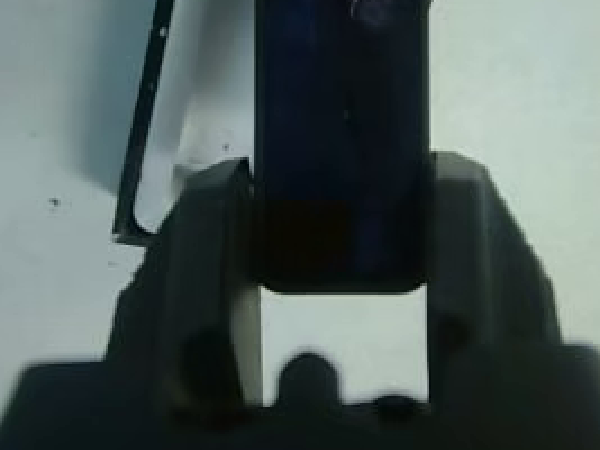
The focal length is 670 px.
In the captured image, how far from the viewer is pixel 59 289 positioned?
16.6 cm

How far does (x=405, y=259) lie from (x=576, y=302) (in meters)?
0.124

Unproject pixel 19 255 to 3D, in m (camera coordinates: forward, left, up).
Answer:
(0.160, 0.066, -0.007)

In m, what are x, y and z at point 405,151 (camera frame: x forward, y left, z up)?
(0.109, -0.017, 0.012)

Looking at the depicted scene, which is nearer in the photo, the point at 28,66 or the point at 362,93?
the point at 362,93

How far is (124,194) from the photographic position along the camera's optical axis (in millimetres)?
155

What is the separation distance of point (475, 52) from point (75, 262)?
110 millimetres

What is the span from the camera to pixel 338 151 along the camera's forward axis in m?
0.109

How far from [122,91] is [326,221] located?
0.064 meters

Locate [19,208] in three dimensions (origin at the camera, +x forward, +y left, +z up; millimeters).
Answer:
(154, 64, 4)

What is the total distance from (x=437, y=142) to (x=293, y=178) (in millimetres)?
72

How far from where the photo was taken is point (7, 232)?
0.157 m

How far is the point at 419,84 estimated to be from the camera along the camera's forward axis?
10.8 centimetres

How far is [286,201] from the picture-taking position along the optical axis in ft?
0.361

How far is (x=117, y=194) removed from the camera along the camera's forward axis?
0.159m

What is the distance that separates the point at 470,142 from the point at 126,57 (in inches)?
3.45

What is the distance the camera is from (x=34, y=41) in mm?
139

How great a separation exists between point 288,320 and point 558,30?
103 mm

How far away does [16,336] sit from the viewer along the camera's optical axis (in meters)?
0.169
